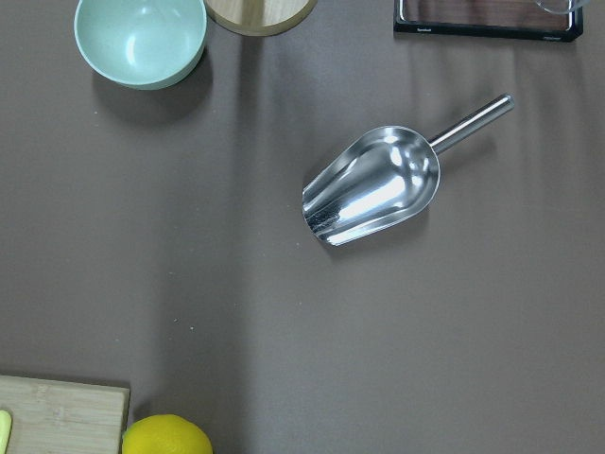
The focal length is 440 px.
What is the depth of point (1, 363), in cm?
45.6
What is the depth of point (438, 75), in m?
0.50
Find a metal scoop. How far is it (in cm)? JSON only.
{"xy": [383, 180], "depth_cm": 45.9}
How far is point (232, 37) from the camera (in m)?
0.50
